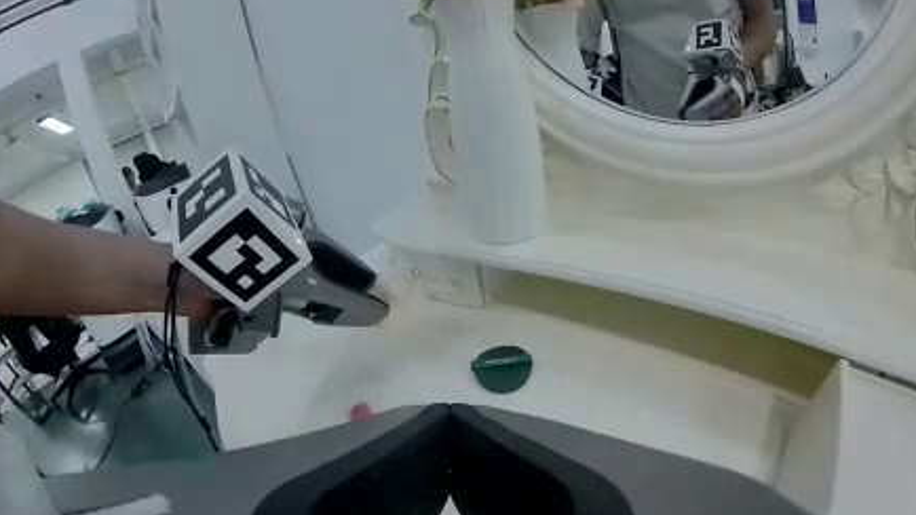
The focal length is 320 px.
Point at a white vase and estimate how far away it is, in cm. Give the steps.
Position in the image: (501, 174)
Edge pixels: (453, 120), (532, 109)
Apparent size = sqrt((532 - 453)^2 + (120 - 109)^2) = 80 px
True size ≈ 7.8 cm
Depth = focal length * true size / apparent size = 320 * 7.8 / 80 = 31.2 cm
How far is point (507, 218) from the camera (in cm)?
31.9
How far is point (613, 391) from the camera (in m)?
0.24
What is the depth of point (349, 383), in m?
0.32
